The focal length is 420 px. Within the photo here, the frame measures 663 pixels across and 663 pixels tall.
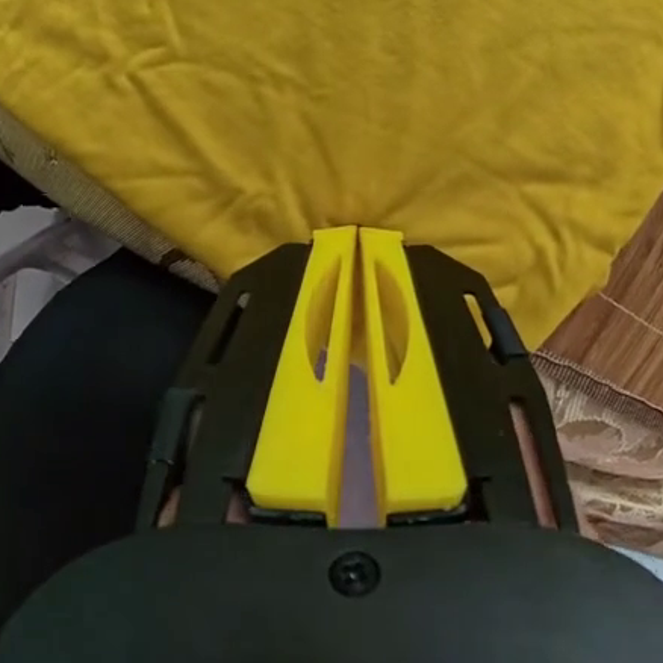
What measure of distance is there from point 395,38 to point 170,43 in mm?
105

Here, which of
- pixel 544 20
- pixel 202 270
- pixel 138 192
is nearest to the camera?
pixel 544 20

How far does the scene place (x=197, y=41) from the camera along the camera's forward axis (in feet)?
0.518

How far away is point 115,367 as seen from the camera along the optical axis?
21.2 cm

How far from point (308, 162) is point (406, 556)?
164 mm

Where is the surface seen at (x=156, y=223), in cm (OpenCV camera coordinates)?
(-8.6, -5.0, 19.3)

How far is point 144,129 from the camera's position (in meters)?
0.174

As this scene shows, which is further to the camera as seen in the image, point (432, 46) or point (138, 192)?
point (138, 192)

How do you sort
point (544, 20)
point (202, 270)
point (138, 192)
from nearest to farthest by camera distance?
point (544, 20) → point (138, 192) → point (202, 270)

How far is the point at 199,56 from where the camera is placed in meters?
0.160

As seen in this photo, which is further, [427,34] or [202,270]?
[202,270]

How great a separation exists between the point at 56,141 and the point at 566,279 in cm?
26.1

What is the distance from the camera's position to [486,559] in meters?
0.051

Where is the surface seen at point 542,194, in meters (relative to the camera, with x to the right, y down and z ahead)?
(0.096, -0.060, 0.170)

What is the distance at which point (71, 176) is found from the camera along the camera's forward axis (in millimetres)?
206

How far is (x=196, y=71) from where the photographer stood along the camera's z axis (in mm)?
163

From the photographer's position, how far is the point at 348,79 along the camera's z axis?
161mm

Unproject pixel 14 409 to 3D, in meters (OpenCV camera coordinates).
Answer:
(-0.181, 0.052, 0.206)

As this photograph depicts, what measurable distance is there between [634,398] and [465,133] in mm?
187

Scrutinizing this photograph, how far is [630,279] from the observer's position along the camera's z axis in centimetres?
19.1

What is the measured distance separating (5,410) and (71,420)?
5.3cm

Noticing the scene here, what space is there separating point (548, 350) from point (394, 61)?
0.166m
